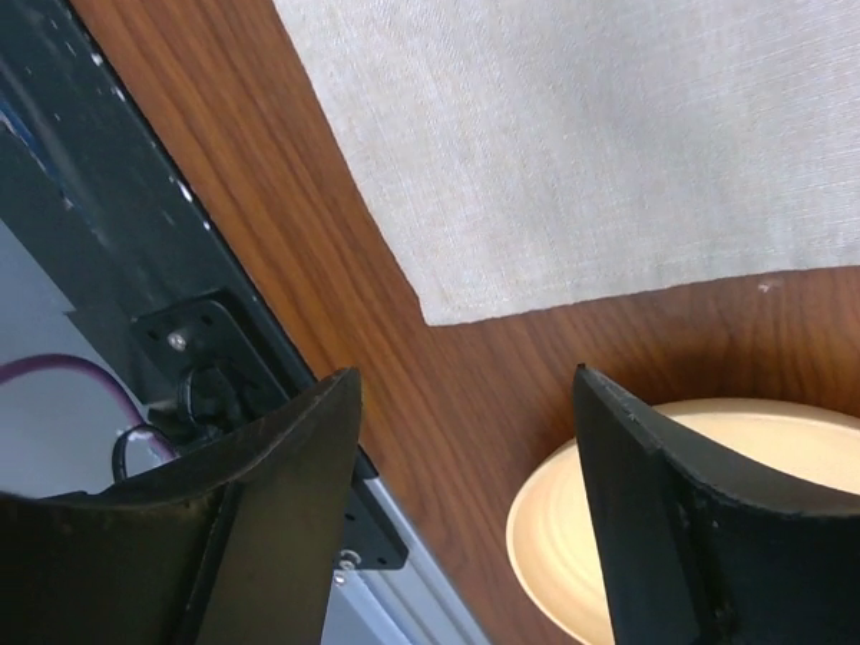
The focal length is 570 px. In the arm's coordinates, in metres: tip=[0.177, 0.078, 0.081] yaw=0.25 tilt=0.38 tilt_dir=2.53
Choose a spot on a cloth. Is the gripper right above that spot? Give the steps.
Cloth: at (571, 129)
Spot straight below the gripper: (517, 249)
Error right in the picture ≈ 0.016 m
Error up in the picture ≈ 0.046 m
Picture right, in the arm's axes = (cos(yaw), sin(yaw)) = (cos(0.25), sin(0.25)) = (0.969, 0.247)
Picture up, in the arm's axes = (-sin(yaw), cos(yaw)) = (-0.247, 0.969)
Move = error right * picture right + error up * picture up = 0.016 * (0.969, 0.247) + 0.046 * (-0.247, 0.969) = (0.004, 0.049) m
New position = tip + move = (0.177, 0.078) + (0.004, 0.049) = (0.181, 0.127) m
Distance to move = sqrt(0.004^2 + 0.049^2) = 0.049 m
Lined up (within 0.02 m)? 0.049 >= 0.02, so no
